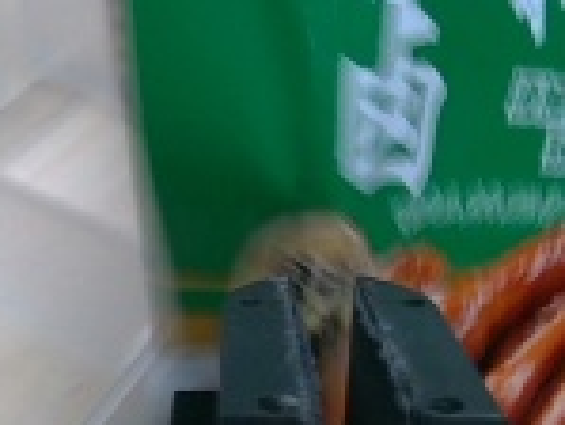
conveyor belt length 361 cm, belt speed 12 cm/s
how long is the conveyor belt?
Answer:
361 cm
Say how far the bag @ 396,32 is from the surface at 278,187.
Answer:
36 millimeters
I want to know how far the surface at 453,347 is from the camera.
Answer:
86 millimeters
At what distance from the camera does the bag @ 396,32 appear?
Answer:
138 millimeters
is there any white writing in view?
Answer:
Yes, there's large white writing in view.
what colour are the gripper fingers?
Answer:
dark grey to black
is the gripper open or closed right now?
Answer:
The fingers are nearly closed, with just a narrow gap between them.
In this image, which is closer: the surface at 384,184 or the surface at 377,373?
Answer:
The surface at 377,373
